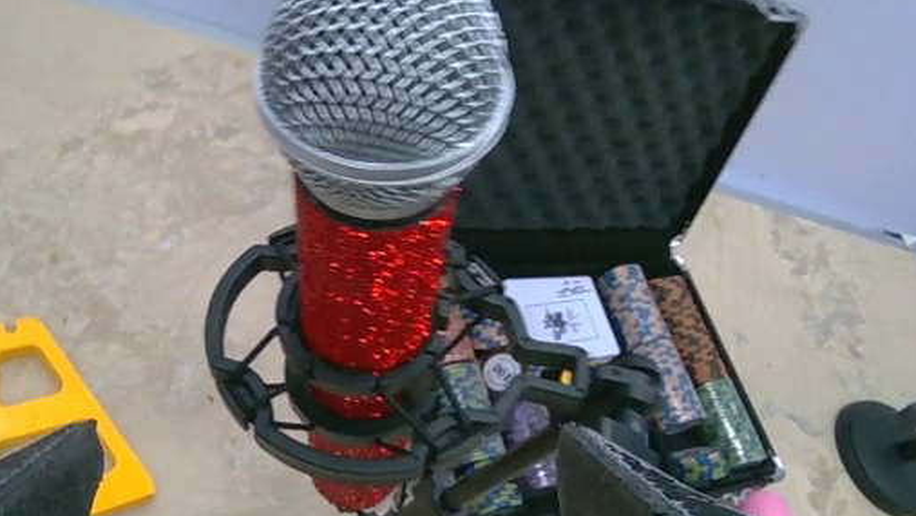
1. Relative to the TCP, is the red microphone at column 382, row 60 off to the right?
Yes.
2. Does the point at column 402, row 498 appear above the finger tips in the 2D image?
No.
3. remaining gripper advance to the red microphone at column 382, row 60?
5.1 centimetres.
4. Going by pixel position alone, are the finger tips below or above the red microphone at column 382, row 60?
Below.
